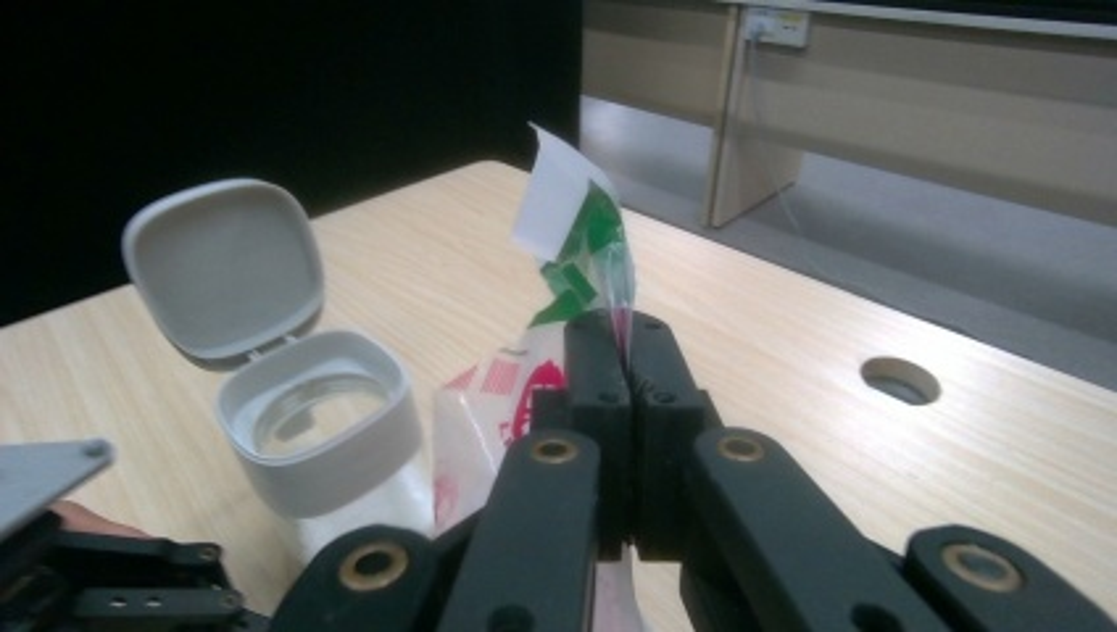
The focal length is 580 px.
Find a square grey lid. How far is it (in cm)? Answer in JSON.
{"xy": [222, 262], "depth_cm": 24.9}
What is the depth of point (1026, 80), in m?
1.242
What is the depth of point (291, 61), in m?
0.934
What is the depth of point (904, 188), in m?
2.182
